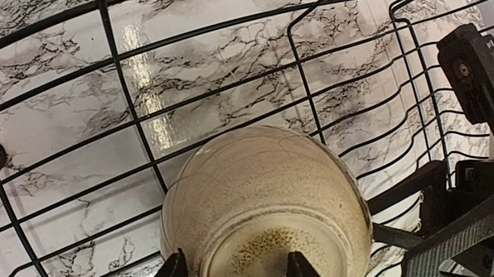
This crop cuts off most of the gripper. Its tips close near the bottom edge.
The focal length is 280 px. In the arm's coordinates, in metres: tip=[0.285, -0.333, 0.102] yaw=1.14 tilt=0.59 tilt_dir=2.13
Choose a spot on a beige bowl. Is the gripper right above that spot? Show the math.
Beige bowl: pixel (264, 193)
Where the gripper would land: (236, 265)
Offset right in the image ~ 0.011 m
Offset up in the image ~ 0.027 m
Image right, in the arm's axes = (cos(yaw), sin(yaw)) = (cos(1.14), sin(1.14)) = (0.418, 0.909)
Image up, in the arm's axes = (-sin(yaw), cos(yaw)) = (-0.909, 0.418)
Move = offset right * image right + offset up * image up = 0.011 * (0.418, 0.909) + 0.027 * (-0.909, 0.418) = (-0.020, 0.021) m
New position = tip + move = (0.285, -0.333) + (-0.020, 0.021) = (0.265, -0.312) m
Length of the move = sqrt((-0.020)**2 + 0.021**2) = 0.029 m
Lined up (within 0.02 m)? 0.029 >= 0.02, so no
